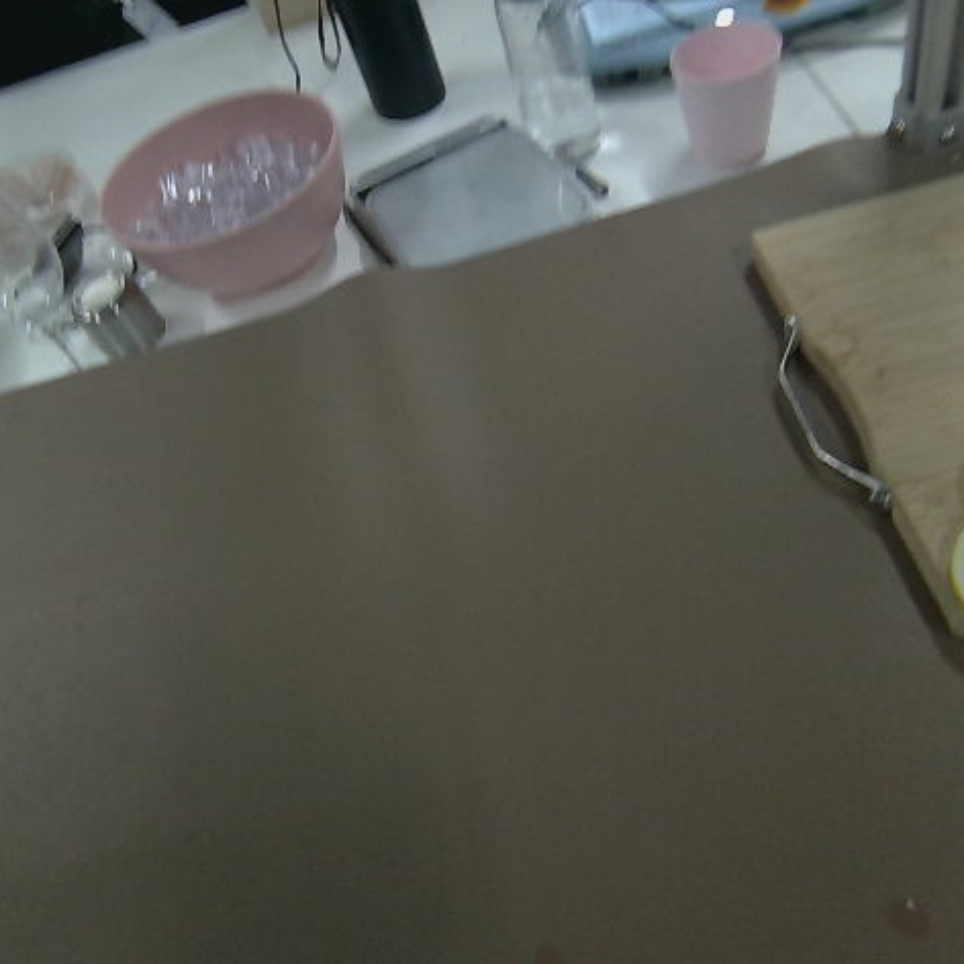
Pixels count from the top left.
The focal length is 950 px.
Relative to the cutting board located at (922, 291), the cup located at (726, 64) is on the left in the image.
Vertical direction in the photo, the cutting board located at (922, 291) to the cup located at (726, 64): up.
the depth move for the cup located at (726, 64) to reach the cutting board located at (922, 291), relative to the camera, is closer
